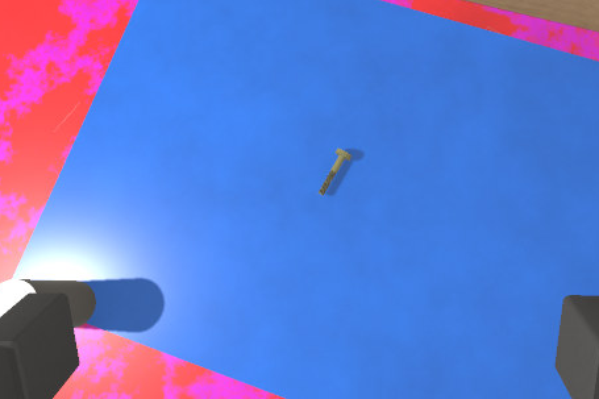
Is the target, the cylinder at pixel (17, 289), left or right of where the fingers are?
left
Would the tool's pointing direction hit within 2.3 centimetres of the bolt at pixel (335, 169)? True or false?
False.
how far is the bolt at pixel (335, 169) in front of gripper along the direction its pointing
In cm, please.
27.5
